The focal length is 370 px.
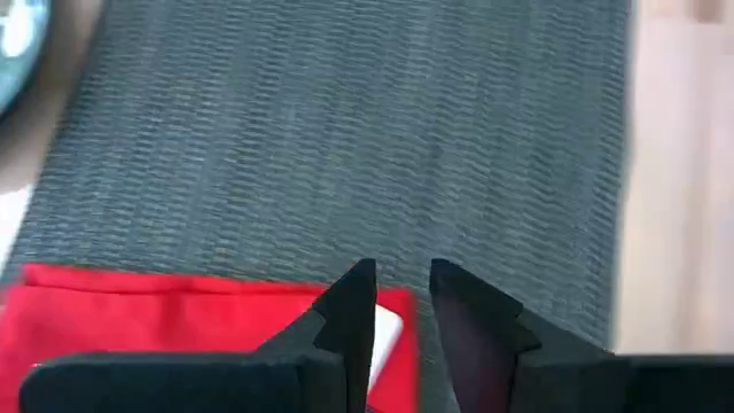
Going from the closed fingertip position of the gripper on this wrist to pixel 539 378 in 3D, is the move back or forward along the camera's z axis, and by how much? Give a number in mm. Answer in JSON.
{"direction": "back", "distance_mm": 57}

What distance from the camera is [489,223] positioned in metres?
0.209

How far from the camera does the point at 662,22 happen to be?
22.5cm

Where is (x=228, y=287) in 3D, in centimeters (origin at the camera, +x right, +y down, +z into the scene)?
(-7.8, 4.2, 20.3)

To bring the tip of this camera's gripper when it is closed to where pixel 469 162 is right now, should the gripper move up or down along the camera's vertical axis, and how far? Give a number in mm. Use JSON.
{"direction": "up", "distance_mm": 47}

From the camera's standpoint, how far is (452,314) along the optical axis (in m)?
0.087

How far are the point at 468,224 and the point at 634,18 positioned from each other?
16.8 cm

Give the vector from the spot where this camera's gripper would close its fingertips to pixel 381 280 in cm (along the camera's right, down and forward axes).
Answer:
(-0.4, 2.0, 9.8)

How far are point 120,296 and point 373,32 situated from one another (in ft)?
0.718

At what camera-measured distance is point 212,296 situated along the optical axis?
0.660 feet

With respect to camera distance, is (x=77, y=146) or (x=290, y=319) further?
(x=77, y=146)

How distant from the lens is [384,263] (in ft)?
0.688

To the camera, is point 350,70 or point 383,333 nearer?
point 383,333

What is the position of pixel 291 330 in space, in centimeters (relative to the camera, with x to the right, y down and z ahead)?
(-1.4, 2.1, 6.4)

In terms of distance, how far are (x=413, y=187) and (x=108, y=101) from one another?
214 millimetres

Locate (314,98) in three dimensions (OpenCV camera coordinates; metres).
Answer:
(-0.035, -0.071, 0.236)

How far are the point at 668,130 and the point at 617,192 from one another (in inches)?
1.91

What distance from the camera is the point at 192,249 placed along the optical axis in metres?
0.222

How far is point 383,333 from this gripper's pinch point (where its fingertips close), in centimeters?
8.3

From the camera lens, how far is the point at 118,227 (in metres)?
0.229

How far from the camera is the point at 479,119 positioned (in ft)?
0.730

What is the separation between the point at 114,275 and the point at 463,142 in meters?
0.216

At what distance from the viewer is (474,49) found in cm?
23.3

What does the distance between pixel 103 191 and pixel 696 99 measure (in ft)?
1.197

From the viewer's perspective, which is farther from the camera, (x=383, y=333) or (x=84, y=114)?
(x=84, y=114)
